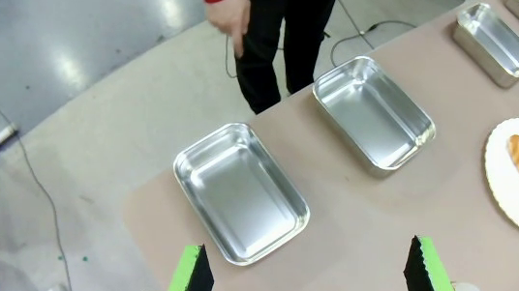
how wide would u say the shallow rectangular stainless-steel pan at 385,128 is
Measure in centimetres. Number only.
18.6
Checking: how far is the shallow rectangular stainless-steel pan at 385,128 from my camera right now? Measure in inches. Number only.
22.4
